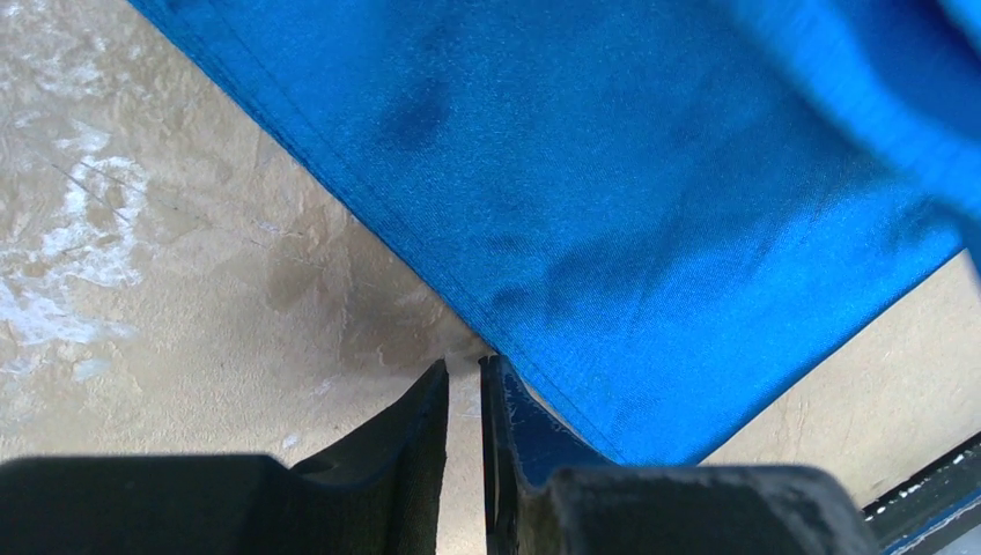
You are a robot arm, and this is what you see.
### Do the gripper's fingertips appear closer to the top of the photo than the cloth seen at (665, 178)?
No.

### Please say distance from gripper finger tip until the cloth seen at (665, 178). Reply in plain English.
The distance separating the cloth from the fingertips is 7.7 cm.

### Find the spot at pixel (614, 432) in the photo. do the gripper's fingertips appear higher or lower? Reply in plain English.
In the photo, the gripper's fingertips appear higher than the spot at pixel (614, 432).

